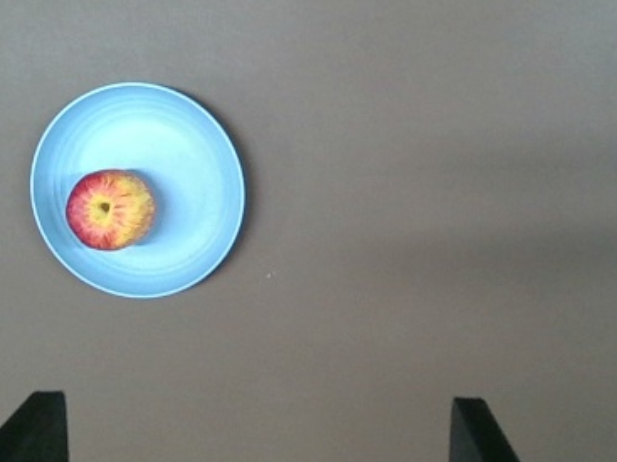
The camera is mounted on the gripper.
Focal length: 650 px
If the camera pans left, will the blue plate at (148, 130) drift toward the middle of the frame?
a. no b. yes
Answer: b. yes
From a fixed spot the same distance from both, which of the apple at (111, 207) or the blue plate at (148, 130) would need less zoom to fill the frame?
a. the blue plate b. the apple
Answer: a. the blue plate
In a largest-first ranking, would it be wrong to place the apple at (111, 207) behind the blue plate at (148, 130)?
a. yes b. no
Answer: b. no
